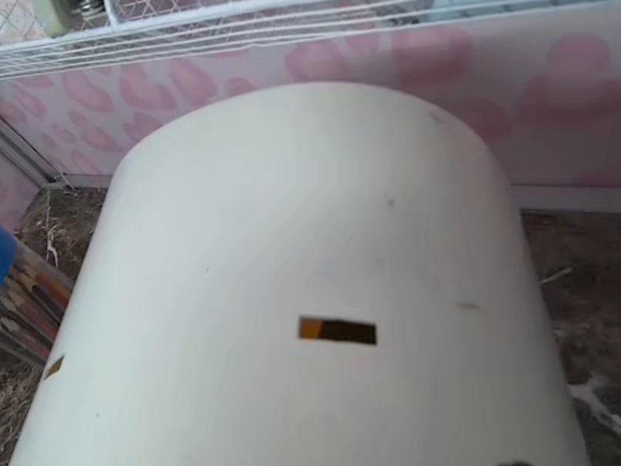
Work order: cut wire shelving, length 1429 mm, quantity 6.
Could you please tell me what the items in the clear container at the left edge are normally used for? Drawing or colouring
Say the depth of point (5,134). 27.9 in
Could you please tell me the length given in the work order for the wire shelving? The length given is 1429 mm.
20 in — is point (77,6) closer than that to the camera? Yes
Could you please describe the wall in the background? Pale, with pink animal-print spots
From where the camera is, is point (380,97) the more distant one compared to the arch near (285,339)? Yes
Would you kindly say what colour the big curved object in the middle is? White or off-white
